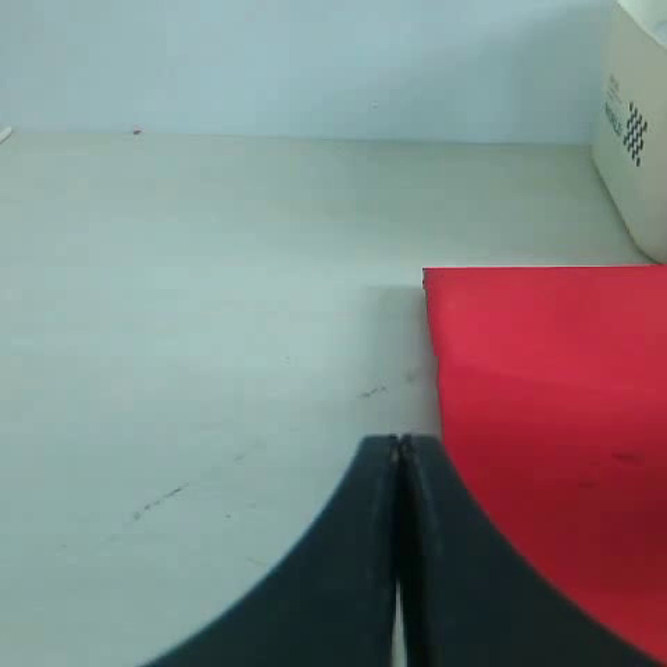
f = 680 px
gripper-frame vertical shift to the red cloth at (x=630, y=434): 11.2 cm down
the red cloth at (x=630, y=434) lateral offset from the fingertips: 11.5 cm to the right
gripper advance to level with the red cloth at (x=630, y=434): 20.0 cm
